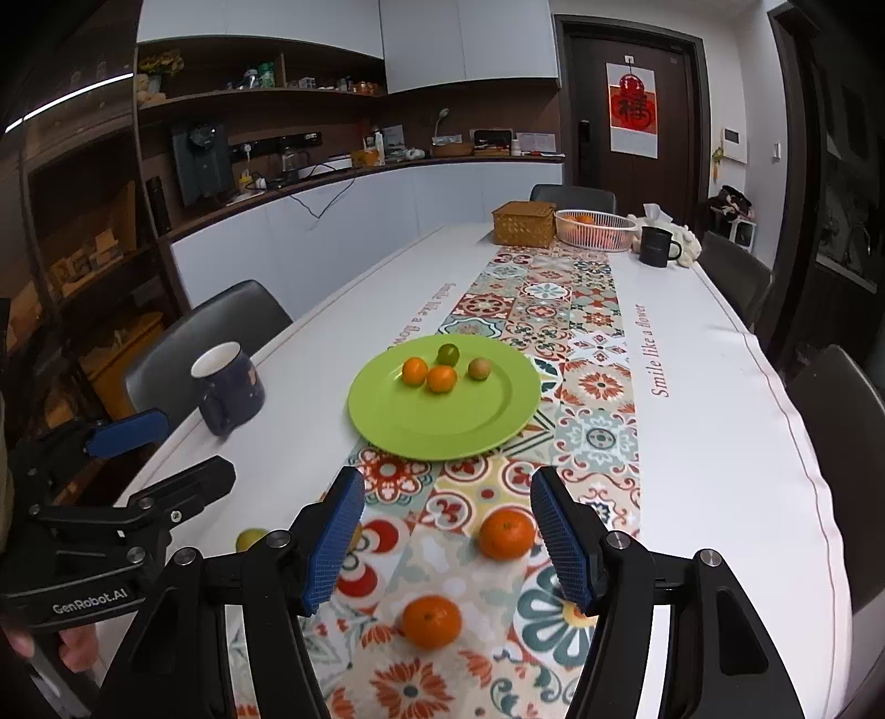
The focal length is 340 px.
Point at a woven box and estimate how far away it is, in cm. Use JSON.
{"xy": [520, 223], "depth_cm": 82.8}
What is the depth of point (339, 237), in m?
1.327
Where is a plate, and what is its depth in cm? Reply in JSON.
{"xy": [413, 423], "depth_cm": 36.1}
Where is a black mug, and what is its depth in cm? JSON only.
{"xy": [232, 390], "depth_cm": 35.8}
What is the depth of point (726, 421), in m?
0.313
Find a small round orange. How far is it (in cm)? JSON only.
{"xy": [431, 620], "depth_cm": 17.6}
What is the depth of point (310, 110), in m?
1.347
